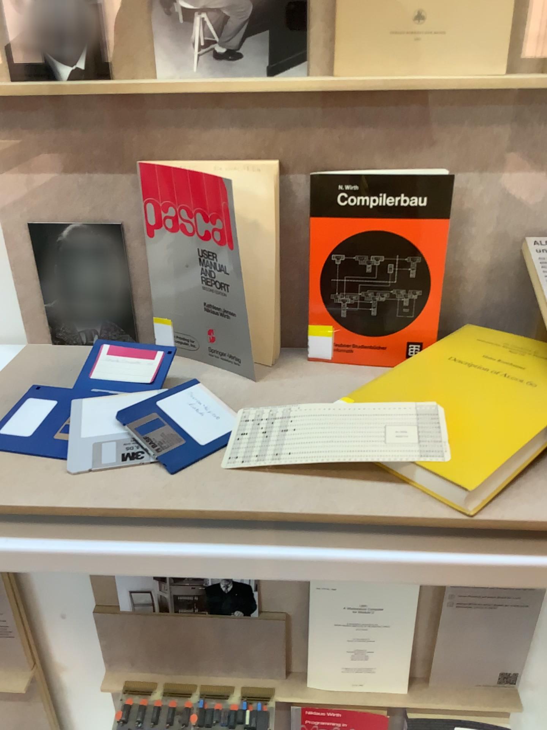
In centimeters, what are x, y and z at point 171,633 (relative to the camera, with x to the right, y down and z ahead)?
(-17, 46, 102)

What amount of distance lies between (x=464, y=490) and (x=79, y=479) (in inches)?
12.0

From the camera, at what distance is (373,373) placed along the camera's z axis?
2.17 feet

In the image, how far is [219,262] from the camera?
0.62 meters

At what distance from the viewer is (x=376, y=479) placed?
50cm

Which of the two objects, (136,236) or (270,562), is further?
(136,236)

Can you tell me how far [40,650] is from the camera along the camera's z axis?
3.59 ft

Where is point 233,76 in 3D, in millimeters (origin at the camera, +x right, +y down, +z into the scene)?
(-38, -276, 597)

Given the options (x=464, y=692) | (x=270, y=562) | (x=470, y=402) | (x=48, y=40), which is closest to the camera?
(x=270, y=562)

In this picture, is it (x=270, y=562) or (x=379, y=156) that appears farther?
(x=379, y=156)

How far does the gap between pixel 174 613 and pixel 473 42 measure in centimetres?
91

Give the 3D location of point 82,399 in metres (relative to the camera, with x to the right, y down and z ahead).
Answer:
(-0.18, 0.04, 0.58)

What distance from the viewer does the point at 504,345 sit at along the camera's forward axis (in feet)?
2.07

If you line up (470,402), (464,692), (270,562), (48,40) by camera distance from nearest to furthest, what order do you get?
(270,562) < (470,402) < (48,40) < (464,692)

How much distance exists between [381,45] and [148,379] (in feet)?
1.28

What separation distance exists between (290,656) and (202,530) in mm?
675

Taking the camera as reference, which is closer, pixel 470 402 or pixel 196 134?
pixel 470 402

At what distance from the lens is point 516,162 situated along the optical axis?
0.62m

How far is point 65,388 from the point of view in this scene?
623mm

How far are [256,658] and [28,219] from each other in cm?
80

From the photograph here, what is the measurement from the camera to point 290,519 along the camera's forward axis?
0.47 meters

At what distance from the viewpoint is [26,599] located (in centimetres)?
104

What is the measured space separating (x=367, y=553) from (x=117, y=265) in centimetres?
42
